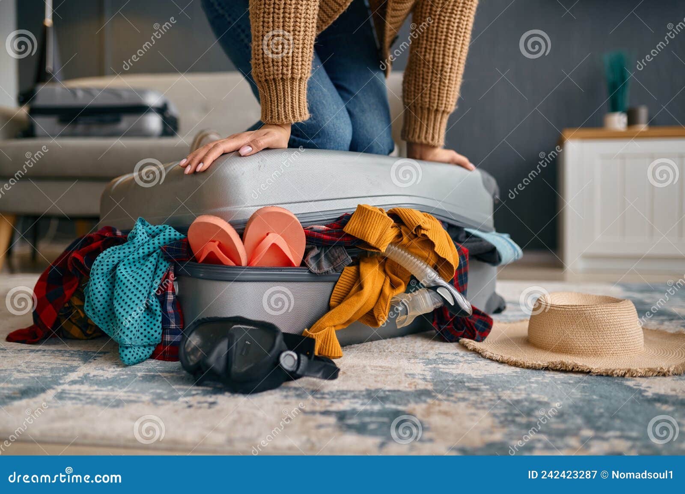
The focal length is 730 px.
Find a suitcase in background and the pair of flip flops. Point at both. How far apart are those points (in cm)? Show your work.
Suitcase in background: pixel (101, 112), depth ≈ 248.8 cm
Pair of flip flops: pixel (255, 243), depth ≈ 117.9 cm
Difference in the image plane ≈ 82.2 cm
Depth difference = 248.8 − 117.9 = 130.9 cm
Straight-line distance = √(difference in the image plane² + depth difference²) = √(82.2² + 130.9²) = 154.6 cm
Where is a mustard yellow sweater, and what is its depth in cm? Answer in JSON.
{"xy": [381, 271], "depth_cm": 125.4}
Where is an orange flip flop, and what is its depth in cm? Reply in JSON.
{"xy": [274, 238], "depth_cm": 116.9}
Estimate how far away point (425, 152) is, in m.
1.575
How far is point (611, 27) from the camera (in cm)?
307.7
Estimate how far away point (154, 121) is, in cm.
252.3
